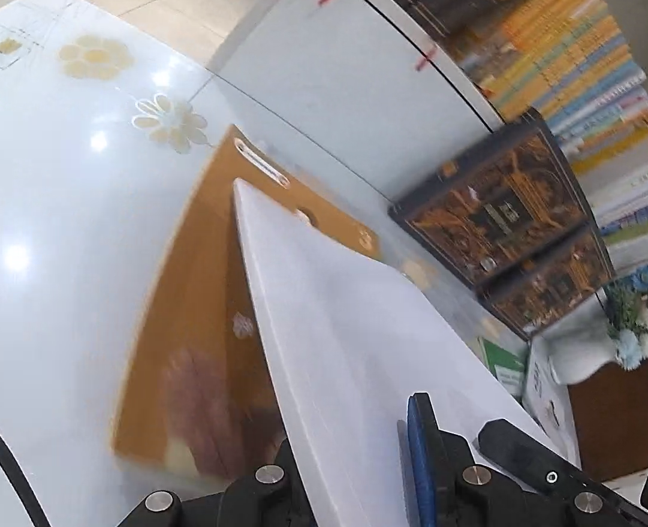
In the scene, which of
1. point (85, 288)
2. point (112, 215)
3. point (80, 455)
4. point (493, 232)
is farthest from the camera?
point (493, 232)

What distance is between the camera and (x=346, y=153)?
44.5 centimetres

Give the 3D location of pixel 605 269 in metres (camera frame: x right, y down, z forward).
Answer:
(0.499, -0.005, 0.520)

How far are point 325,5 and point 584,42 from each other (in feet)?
1.04

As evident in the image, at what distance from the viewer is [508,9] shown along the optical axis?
0.31 meters

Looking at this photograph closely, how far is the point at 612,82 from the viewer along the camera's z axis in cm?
34.2

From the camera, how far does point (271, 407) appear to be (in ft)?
0.57

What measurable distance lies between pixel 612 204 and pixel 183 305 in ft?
2.21

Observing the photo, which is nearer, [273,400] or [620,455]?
[273,400]

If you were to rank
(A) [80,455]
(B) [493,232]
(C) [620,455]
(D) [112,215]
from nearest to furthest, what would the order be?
(A) [80,455]
(D) [112,215]
(B) [493,232]
(C) [620,455]

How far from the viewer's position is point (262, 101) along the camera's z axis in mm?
397

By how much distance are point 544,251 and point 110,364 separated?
1.851 ft

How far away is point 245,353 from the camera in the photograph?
18.0 cm

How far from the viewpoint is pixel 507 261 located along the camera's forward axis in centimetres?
50.6

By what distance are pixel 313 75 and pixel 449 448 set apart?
0.39 metres

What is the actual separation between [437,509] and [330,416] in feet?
0.15

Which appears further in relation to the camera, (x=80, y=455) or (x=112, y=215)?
(x=112, y=215)

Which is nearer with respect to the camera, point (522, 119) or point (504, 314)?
point (522, 119)

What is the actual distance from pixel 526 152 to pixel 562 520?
428mm

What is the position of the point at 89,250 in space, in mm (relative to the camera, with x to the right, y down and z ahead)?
(-146, -13, 195)

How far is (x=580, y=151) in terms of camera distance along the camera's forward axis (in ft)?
1.46

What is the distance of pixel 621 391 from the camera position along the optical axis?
0.63m

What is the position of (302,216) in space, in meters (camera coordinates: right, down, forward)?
(-0.016, -0.034, 0.264)
